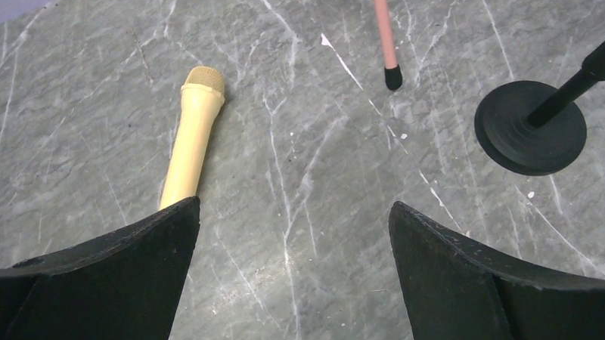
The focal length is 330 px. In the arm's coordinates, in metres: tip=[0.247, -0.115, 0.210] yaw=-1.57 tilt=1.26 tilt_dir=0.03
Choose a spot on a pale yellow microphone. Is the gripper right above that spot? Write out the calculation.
Pale yellow microphone: pixel (204, 87)
Where the gripper would land: (316, 256)
Error right in the image ≈ -0.121 m
Error up in the image ≈ 0.174 m
Image right, in the arm's axes = (cos(yaw), sin(yaw)) = (cos(-1.57), sin(-1.57)) = (0.001, -1.000)
Image up, in the arm's axes = (-sin(yaw), cos(yaw)) = (1.000, 0.001)
Move = error right * image right + error up * image up = -0.121 * (0.001, -1.000) + 0.174 * (1.000, 0.001) = (0.174, 0.121) m
Goal = tip + move = (0.247, -0.115) + (0.174, 0.121) = (0.421, 0.006) m
Distance to move = sqrt(0.174^2 + 0.121^2) = 0.212 m
Lined up (within 0.02 m)? 0.212 >= 0.02, so no
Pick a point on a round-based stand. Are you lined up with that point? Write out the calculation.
Round-based stand: pixel (533, 150)
Where the gripper would land: (316, 256)
Error right in the image ≈ 0.226 m
Error up in the image ≈ 0.106 m
Image right, in the arm's axes = (cos(yaw), sin(yaw)) = (cos(-1.57), sin(-1.57)) = (0.001, -1.000)
Image up, in the arm's axes = (-sin(yaw), cos(yaw)) = (1.000, 0.001)
Move = error right * image right + error up * image up = 0.226 * (0.001, -1.000) + 0.106 * (1.000, 0.001) = (0.106, -0.226) m
Goal = tip + move = (0.247, -0.115) + (0.106, -0.226) = (0.353, -0.341) m
Distance to move = sqrt(0.106^2 + (-0.226)^2) = 0.250 m
Lined up (within 0.02 m)? 0.250 >= 0.02, so no
